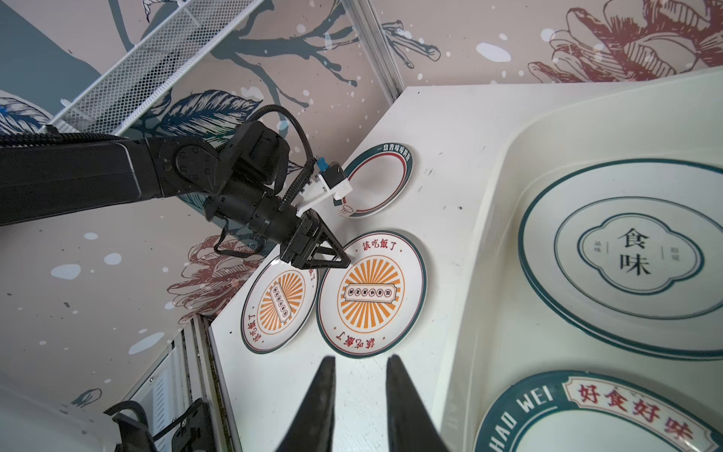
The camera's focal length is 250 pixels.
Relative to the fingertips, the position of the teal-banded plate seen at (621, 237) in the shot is higher.
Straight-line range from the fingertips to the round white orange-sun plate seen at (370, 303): 29 cm.
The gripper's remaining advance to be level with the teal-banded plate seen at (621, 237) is 15 cm.
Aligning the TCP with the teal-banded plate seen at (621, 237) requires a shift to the right.
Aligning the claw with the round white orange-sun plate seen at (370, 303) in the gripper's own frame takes 2 cm right and 18 cm down.
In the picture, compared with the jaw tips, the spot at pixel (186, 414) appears lower.
